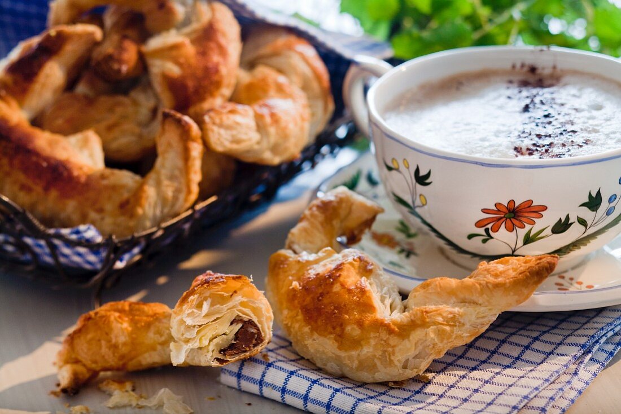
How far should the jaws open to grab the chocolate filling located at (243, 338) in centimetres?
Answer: around 1.3 centimetres
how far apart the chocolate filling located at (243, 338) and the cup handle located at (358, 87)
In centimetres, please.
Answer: around 19.3 centimetres
